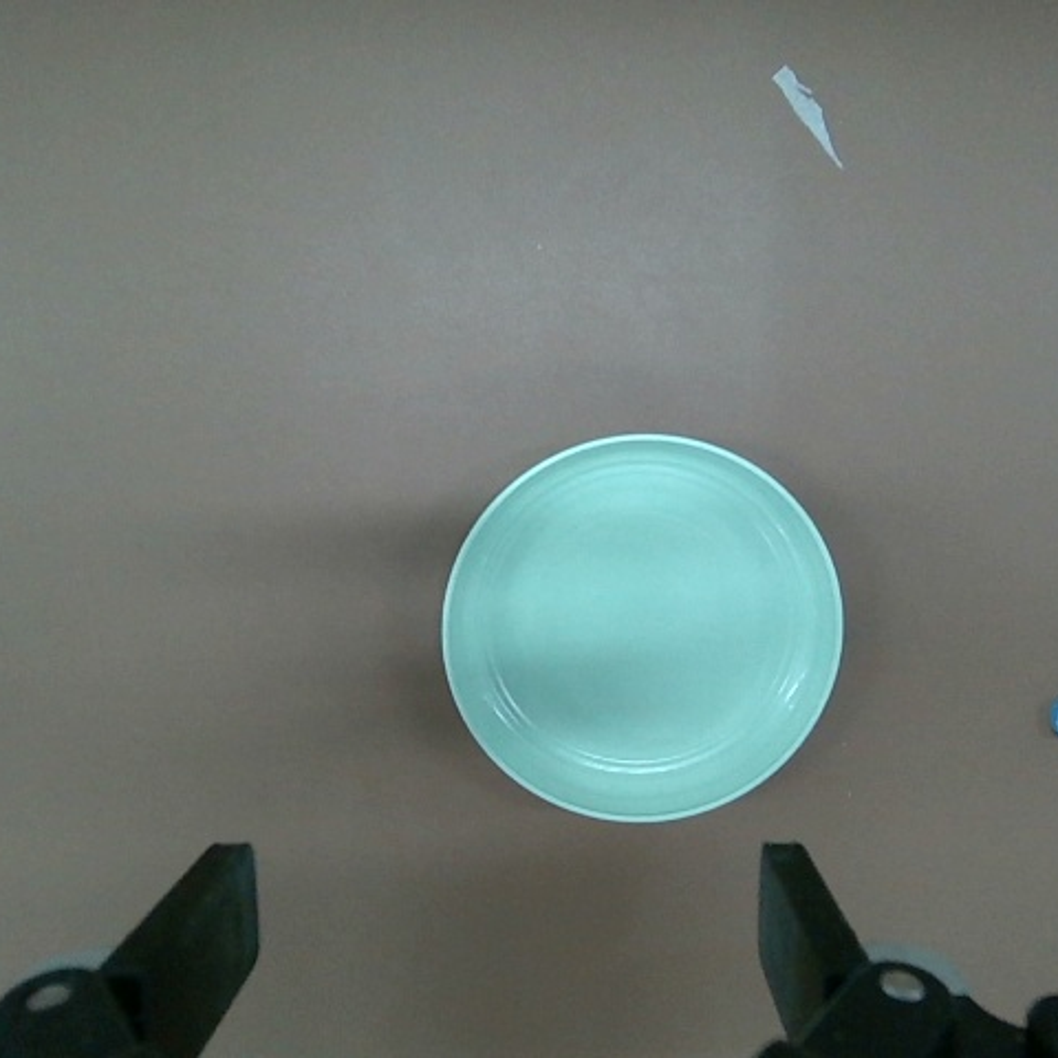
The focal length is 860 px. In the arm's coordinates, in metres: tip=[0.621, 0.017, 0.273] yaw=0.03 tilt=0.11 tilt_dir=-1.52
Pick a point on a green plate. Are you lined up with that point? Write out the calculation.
Green plate: at (642, 600)
Spot straight below the gripper: (542, 556)
Error right in the image ~ 0.051 m
Error up in the image ~ -0.026 m
Image right, in the arm's axes = (cos(yaw), sin(yaw)) = (cos(0.03), sin(0.03)) = (1.000, 0.030)
Image up, in the arm's axes = (-sin(yaw), cos(yaw)) = (-0.030, 1.000)
Move = error right * image right + error up * image up = 0.051 * (1.000, 0.030) + (-0.026) * (-0.030, 1.000) = (0.052, -0.024) m
New position = tip + move = (0.621, 0.017) + (0.052, -0.024) = (0.673, -0.007) m
Distance to move = sqrt(0.052**2 + (-0.024)**2) = 0.057 m
Lined up (within 0.02 m)? 0.057 >= 0.02, so no
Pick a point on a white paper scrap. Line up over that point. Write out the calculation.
White paper scrap: at (801, 98)
Spot straight below the gripper: (542, 556)
Error right in the image ~ 0.131 m
Error up in the image ~ 0.219 m
Image right, in the arm's axes = (cos(yaw), sin(yaw)) = (cos(0.03), sin(0.03)) = (1.000, 0.030)
Image up, in the arm's axes = (-sin(yaw), cos(yaw)) = (-0.030, 1.000)
Move = error right * image right + error up * image up = 0.131 * (1.000, 0.030) + 0.219 * (-0.030, 1.000) = (0.124, 0.223) m
New position = tip + move = (0.621, 0.017) + (0.124, 0.223) = (0.745, 0.240) m
Distance to move = sqrt(0.124**2 + 0.223**2) = 0.255 m
Lined up to begin with (within 0.02 m)? 0.255 >= 0.02, so no
